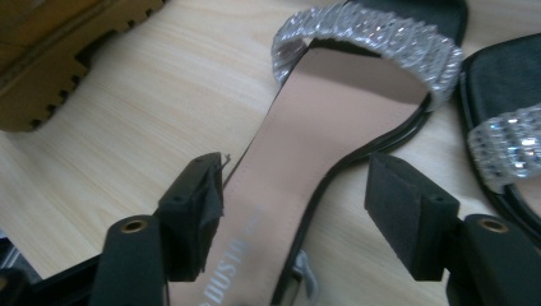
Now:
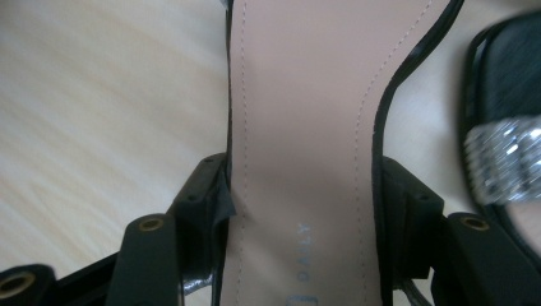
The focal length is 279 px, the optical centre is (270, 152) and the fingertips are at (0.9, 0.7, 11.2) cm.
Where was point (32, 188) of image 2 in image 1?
[95, 212]
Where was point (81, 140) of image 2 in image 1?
[142, 170]
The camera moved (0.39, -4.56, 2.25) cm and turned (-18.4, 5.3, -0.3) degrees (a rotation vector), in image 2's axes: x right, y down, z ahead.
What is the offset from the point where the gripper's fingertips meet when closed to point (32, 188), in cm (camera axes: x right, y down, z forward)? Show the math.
Match in image 1: (95, 212)
Lens distortion: small
With the camera's turn undone = (95, 212) rotated by (18.4, -5.3, 0.3) degrees = (60, 121)
Disparity in y = 121 − 188 = -67 px
Pixels from centre = 121 − 152 = -31 px
Depth = (focal length × move down − pixels from centre × move ahead) / disparity = (279 × (-4.56) − (-31) × 2.25) / (-67) = (-1272.24 − (-69.75)) / (-67) = -1202.49 / (-67) = 17.9 cm
Right of the camera = (x − centre x) × depth / focal length = (32 − 270) × 17.9 / 279 = -15.3 cm
Down from the camera = (y − centre y) × depth / focal length = (188 − 152) × 17.9 / 279 = 2.3 cm
Offset = (right, down, depth) − fingertips = (-15.3, 2.3, 17.9) − (0.9, 0.7, 11.2) = (-16.2, 1.6, 6.7) cm
Is that point where the fingertips would close? no
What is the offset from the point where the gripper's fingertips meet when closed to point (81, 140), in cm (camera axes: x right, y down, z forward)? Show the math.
Match in image 1: (142, 170)
Lens distortion: small
With the camera's turn undone = (142, 170) rotated by (18.4, -5.3, 0.3) degrees = (104, 76)
Disparity in y = 76 − 140 = -64 px
Pixels from centre = 76 − 152 = -76 px
Depth = (focal length × move down − pixels from centre × move ahead) / disparity = (279 × (-4.56) − (-76) × 2.25) / (-64) = (-1272.24 − (-171)) / (-64) = -1101.24 / (-64) = 17.2 cm
Right of the camera ≈ -11.8 cm
Down from the camera ≈ -0.7 cm
Offset = (right, down, depth) − fingertips = (-11.8, -0.7, 17.2) − (0.9, 0.7, 11.2) = (-12.7, -1.4, 6.0) cm
Is that point where the fingertips would close? no
